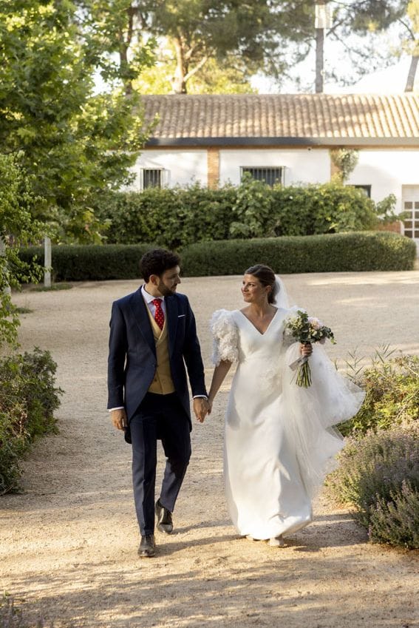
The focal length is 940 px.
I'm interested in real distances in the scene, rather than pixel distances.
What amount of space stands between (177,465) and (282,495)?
23.8 inches

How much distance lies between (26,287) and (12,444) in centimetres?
1757

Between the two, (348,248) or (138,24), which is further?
(138,24)

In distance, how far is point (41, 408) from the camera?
7664 mm

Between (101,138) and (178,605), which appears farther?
(101,138)

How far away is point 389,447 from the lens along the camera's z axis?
5664 millimetres

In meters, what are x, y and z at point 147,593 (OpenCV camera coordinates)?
(-0.29, 1.29, 4.33)

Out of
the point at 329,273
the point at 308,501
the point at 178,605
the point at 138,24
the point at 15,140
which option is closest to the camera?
the point at 178,605

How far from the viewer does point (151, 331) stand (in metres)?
4.93

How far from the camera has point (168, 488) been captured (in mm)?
5246

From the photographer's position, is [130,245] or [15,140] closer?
[15,140]

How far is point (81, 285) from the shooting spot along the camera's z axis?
77.8ft

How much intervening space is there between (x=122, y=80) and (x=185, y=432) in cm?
1110

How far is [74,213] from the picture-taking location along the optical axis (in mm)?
14281

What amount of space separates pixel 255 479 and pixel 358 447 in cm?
111

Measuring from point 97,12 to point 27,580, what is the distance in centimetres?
1241

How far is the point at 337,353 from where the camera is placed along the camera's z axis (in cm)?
1163

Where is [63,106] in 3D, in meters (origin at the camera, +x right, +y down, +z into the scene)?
(-1.95, -2.77, 12.58)

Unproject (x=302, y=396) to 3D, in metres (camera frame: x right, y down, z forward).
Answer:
(0.51, 0.45, 5.11)

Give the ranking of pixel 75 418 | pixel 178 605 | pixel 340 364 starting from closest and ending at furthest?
pixel 178 605
pixel 75 418
pixel 340 364

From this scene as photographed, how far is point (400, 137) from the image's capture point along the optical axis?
30109mm

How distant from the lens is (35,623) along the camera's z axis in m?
3.84

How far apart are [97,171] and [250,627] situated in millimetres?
10830
